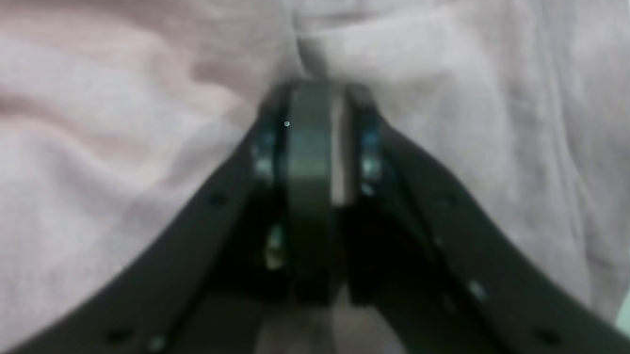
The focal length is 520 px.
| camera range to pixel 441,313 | 0.072m |
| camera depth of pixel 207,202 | 0.086m |
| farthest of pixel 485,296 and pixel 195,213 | pixel 195,213 |
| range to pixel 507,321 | 0.059m |
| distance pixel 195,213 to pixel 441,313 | 0.040m |
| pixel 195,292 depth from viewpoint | 0.068m |
